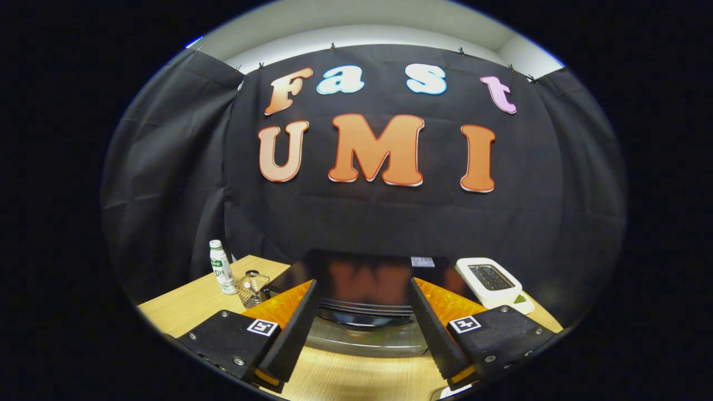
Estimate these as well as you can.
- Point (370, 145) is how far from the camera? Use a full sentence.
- Relative to the camera, point (370, 145) sits at a depth of 616 mm.
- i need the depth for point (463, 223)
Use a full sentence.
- Along the camera's viewing axis, point (463, 223) is 585 mm out.
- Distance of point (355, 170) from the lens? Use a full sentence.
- From the lens, point (355, 170) is about 636 mm away.
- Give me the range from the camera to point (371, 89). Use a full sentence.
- Seen from the camera, point (371, 89) lies at a depth of 599 mm.
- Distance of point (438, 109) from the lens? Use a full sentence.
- Point (438, 109) sits 562 mm from the camera.
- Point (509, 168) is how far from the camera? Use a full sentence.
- Point (509, 168) lies at roughly 531 mm from the camera.
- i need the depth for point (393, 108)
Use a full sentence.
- Looking through the camera, point (393, 108) is about 592 mm away.
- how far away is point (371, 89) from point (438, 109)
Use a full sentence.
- A straight line from point (438, 109) to point (371, 89) would be 286 mm long.
